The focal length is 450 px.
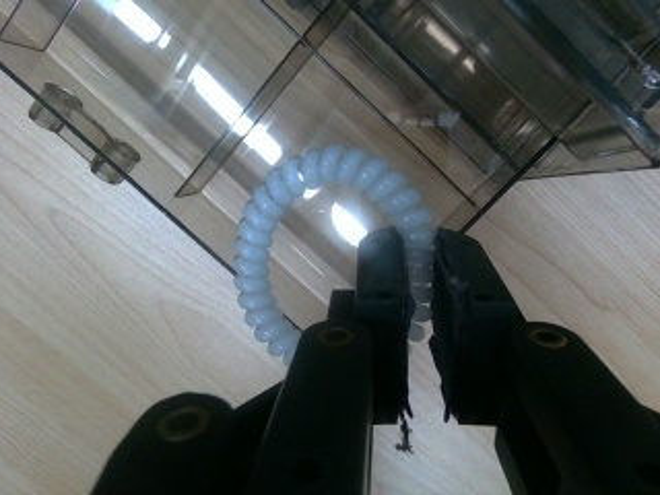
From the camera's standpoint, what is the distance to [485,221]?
18.7cm

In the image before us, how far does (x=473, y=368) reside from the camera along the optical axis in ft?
0.25

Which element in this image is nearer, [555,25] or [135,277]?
[555,25]

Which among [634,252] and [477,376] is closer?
[477,376]

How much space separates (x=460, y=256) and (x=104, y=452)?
19.8cm

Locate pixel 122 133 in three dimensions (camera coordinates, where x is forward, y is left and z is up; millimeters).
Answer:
(192, 85, 47)

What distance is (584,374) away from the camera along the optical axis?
2.35 inches

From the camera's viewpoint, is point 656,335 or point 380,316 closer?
point 380,316

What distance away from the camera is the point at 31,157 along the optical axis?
0.20 m

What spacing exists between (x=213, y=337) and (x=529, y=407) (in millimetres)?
162

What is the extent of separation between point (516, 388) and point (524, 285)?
0.14 meters

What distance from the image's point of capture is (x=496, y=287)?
7.8 cm

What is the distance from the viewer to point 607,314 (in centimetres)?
18.9

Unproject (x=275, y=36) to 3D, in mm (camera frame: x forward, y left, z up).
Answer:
(183, 22, 85)

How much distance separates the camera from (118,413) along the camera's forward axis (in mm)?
208

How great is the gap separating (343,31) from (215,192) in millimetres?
84

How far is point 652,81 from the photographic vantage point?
7.9 centimetres
